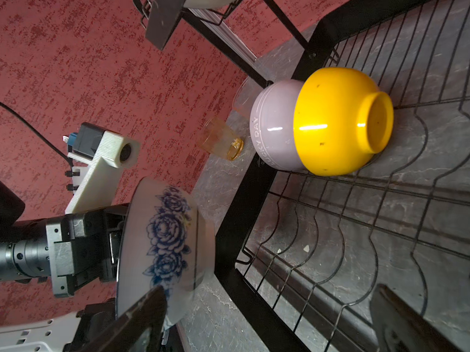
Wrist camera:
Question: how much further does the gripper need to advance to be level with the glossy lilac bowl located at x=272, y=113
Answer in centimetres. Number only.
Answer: 18.8

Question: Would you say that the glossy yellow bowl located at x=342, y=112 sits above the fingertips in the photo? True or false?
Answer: True.

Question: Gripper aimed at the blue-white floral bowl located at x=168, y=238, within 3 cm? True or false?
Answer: False.

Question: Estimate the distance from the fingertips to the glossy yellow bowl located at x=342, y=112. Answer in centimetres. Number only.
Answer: 15.4

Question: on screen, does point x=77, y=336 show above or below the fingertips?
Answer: Below.

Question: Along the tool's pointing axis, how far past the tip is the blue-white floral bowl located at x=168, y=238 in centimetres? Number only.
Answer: 4.3

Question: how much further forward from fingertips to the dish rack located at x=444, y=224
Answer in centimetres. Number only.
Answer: 7.9

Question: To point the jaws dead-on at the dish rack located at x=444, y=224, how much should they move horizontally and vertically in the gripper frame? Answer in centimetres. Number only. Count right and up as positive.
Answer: [15.3, -2.4]

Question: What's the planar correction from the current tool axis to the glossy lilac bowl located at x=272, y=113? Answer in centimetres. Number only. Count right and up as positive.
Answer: [1.1, 4.1]

